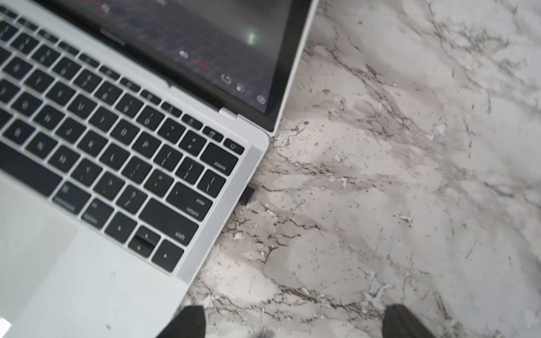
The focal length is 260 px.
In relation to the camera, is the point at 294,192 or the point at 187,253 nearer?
the point at 187,253

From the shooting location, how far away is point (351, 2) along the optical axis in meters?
0.260

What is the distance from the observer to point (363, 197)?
0.212 m

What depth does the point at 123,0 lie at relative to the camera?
0.186 m

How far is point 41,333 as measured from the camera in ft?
0.558

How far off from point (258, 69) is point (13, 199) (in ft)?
0.619

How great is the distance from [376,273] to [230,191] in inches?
5.14

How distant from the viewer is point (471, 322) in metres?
0.192

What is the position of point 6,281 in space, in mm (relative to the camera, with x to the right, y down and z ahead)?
(-170, 68, 176)

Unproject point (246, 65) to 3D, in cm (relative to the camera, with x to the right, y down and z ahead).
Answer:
(-1.5, -6.4, 17.2)

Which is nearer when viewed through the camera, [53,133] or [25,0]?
[53,133]

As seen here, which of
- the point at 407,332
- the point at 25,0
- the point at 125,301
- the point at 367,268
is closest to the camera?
the point at 407,332

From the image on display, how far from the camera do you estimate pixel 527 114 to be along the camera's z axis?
0.243 metres

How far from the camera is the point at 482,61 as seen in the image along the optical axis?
0.837 feet

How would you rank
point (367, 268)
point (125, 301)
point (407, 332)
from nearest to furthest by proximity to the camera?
point (407, 332) < point (125, 301) < point (367, 268)

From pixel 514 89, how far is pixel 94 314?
409 millimetres

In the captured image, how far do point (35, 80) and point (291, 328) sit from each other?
26.2cm

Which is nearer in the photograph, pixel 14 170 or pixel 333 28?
pixel 14 170

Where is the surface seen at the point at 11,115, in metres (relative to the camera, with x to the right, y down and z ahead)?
(-0.190, -0.037, 0.204)

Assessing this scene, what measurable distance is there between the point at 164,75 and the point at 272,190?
0.127 metres

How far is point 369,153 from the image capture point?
0.222 metres

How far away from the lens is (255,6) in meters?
0.141

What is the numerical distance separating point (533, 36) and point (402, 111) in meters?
0.194
